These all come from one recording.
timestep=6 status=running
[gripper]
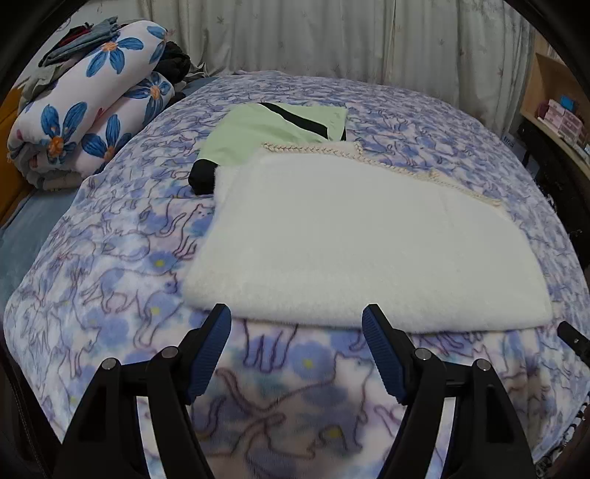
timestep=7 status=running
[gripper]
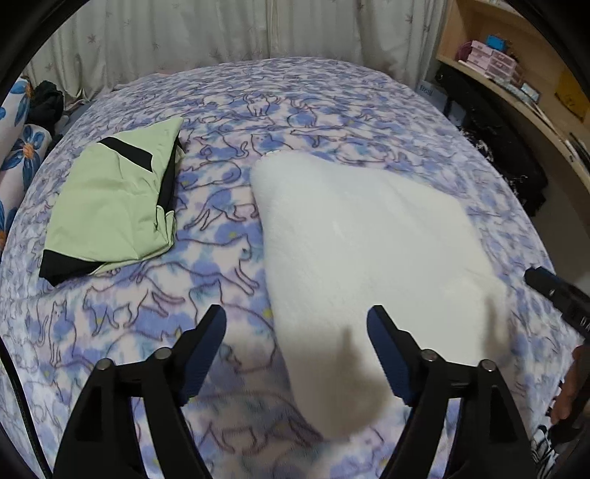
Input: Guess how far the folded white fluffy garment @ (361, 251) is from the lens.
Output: 200mm
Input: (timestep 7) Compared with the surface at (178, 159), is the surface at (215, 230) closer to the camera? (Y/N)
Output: Y
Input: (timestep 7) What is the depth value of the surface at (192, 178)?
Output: 335mm
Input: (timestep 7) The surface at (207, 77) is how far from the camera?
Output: 620mm
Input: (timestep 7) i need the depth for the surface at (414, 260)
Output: 213mm
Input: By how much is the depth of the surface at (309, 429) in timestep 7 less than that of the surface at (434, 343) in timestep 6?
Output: 35mm
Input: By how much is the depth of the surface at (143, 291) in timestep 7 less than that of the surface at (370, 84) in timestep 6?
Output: 672mm
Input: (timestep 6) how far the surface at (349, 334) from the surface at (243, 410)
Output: 127mm
